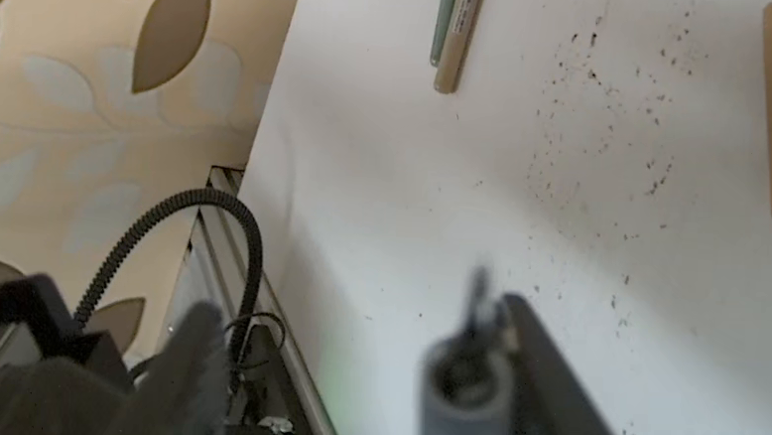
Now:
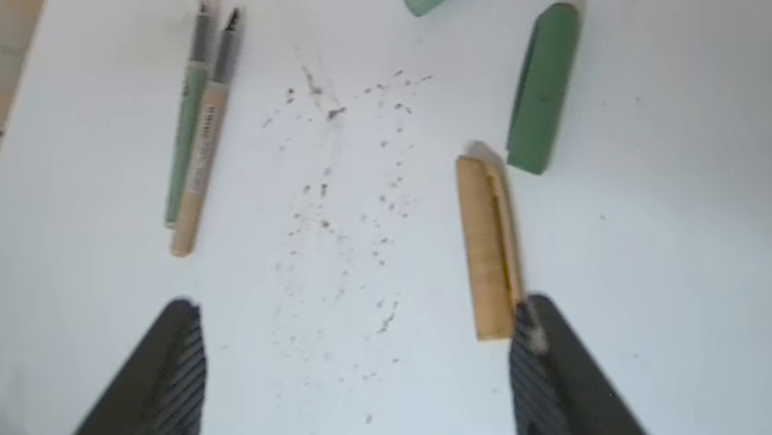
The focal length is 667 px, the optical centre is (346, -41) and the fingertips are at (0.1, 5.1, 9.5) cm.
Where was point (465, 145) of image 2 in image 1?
out of view
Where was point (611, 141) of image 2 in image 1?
out of view
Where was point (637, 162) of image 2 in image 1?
out of view
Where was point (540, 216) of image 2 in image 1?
out of view
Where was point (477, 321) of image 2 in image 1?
out of view
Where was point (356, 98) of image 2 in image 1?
out of view
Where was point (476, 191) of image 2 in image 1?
out of view
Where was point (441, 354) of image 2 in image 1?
[722, 227]
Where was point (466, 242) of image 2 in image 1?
[769, 109]
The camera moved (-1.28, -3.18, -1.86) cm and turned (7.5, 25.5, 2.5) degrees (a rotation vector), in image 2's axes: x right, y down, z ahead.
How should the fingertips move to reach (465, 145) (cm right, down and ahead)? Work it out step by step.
In image 1: out of view, so can't triangulate
Depth by eye ~ 26.3 cm
Right of the camera ~ 4.7 cm
Down from the camera ~ 6.8 cm
From the fingertips = (right, down, depth) - fingertips = (4.7, 6.8, 26.3) - (0.1, 5.1, 9.5) = (4.6, 1.7, 16.8) cm
If I closed now, would that point be between the fingertips? no
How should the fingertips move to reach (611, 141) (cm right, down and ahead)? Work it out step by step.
In image 1: out of view, so can't triangulate
Depth by eye ~ 22.8 cm
Right of the camera ~ 9.0 cm
Down from the camera ~ 5.8 cm
From the fingertips = (right, down, depth) - fingertips = (9.0, 5.8, 22.8) - (0.1, 5.1, 9.5) = (8.9, 0.7, 13.3) cm
If I closed now, would that point be between the fingertips? no
